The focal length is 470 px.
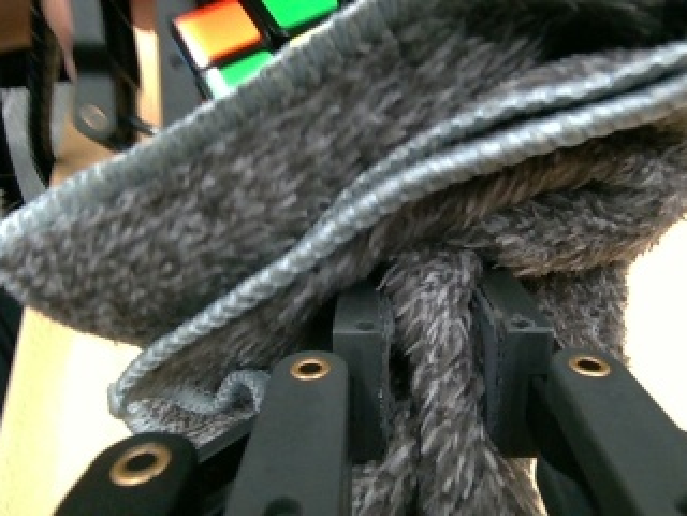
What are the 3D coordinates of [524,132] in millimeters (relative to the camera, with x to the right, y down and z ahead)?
(27, -19, 67)

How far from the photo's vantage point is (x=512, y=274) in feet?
0.280

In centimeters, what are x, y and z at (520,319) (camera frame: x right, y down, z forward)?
(2.9, 1.0, 7.3)

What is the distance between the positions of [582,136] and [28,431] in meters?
0.213

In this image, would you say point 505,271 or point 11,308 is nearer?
point 505,271

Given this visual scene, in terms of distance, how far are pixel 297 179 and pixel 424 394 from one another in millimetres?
45

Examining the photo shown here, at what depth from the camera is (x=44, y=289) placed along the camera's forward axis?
0.082 metres

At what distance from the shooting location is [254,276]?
82 mm

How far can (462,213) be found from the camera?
0.268 feet

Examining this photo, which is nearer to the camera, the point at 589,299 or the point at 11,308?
the point at 589,299

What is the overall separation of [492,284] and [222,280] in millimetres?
48

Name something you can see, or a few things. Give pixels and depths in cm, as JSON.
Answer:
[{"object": "bunched grey fuzzy cloth", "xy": [411, 162], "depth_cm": 7.2}]

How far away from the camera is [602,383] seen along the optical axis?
63 millimetres

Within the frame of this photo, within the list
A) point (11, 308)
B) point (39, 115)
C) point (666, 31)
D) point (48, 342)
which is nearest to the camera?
point (666, 31)

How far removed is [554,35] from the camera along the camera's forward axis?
0.229ft

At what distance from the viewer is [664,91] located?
6.3 centimetres

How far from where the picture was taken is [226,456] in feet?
0.224

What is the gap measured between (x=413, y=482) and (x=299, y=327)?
3.3 centimetres
